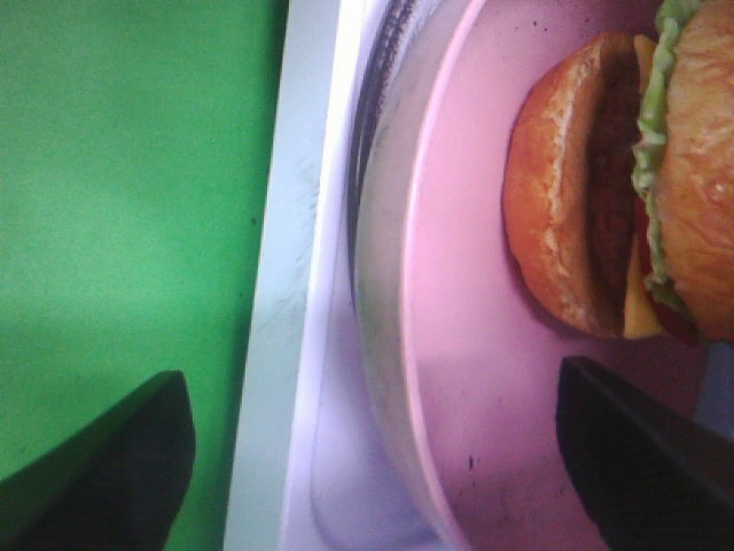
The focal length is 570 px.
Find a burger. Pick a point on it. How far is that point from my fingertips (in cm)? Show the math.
Where the fingertips would meet: at (368, 404), depth ≈ 12.0 cm
Burger: at (617, 189), depth ≈ 17.9 cm
Ahead = object depth - fingertip depth = 17.9 - 12.0 = 5.9 cm
Right of the fingertips ≈ 7.7 cm
Down from the fingertips ≈ -5.1 cm
Distance = sqrt(ahead^2 + right^2 + down^2) = sqrt(5.9^2 + 7.7^2 + (-5.1)^2) = 11.0 cm
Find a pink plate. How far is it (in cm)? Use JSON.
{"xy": [462, 350], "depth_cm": 18.8}
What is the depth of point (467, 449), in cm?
18.8
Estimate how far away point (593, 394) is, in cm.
10.4
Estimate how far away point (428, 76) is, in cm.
12.4
